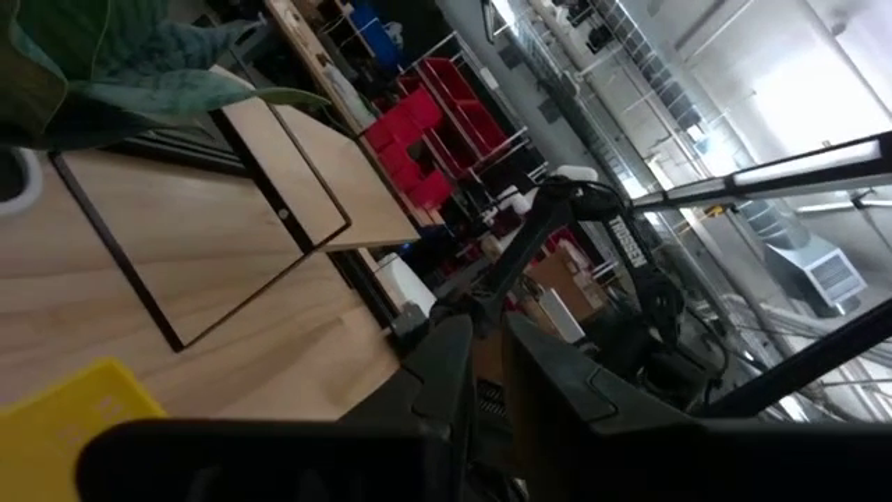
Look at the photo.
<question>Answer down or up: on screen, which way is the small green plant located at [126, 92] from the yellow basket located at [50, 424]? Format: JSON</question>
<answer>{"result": "up"}</answer>
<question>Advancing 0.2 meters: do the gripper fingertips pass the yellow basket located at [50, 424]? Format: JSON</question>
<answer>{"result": true}</answer>
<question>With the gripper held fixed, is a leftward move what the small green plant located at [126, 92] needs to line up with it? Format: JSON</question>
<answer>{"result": false}</answer>
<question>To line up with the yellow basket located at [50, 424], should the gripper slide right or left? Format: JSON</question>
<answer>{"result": "left"}</answer>
